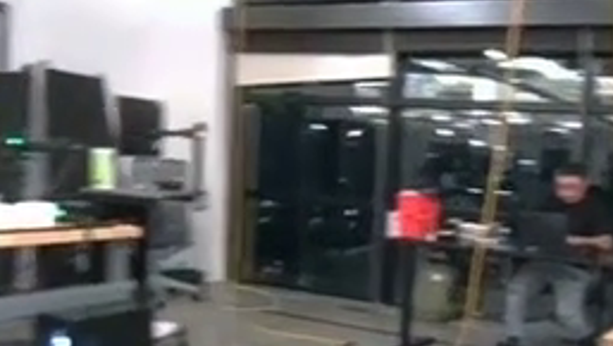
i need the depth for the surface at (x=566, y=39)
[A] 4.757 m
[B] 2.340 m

[A] 4.757 m

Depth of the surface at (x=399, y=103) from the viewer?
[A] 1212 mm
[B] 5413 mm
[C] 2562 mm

[B] 5413 mm

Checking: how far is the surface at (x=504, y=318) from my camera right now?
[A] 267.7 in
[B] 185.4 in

[B] 185.4 in

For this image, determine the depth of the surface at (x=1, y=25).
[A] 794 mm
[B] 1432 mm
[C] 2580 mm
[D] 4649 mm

[D] 4649 mm

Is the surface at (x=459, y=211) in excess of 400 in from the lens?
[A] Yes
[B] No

[B] No

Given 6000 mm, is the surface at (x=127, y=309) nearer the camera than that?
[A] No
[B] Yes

[B] Yes

